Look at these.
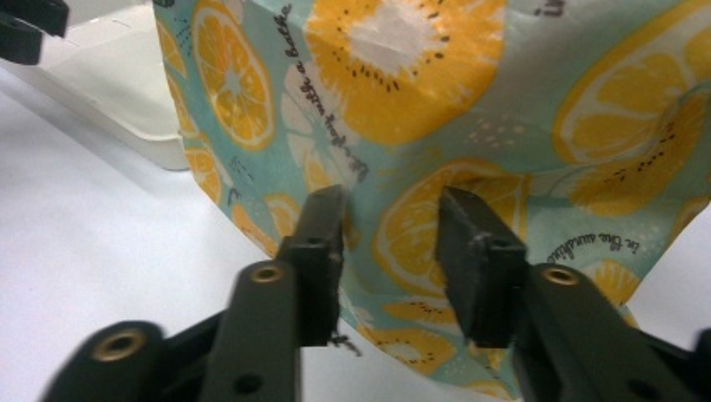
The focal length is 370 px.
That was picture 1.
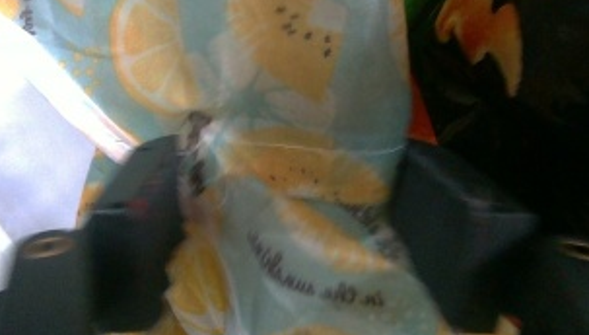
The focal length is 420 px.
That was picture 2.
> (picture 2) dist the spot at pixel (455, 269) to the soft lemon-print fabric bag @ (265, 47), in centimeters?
5.5 centimetres
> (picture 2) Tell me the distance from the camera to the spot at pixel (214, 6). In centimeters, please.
8.5 centimetres
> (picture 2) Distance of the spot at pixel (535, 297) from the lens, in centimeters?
7.0 centimetres
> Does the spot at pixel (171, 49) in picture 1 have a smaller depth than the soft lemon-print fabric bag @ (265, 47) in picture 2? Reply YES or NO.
NO
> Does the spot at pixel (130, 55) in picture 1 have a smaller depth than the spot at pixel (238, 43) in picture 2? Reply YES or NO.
NO
